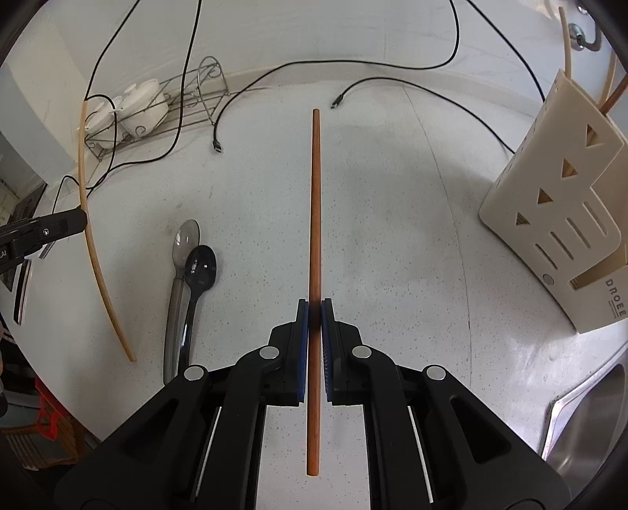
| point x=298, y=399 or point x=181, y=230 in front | point x=298, y=399 |
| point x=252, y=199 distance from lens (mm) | 238 |
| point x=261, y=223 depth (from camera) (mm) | 225 |
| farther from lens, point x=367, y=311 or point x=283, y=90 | point x=283, y=90 |
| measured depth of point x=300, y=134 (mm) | 274 |
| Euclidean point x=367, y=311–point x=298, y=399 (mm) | 125 |
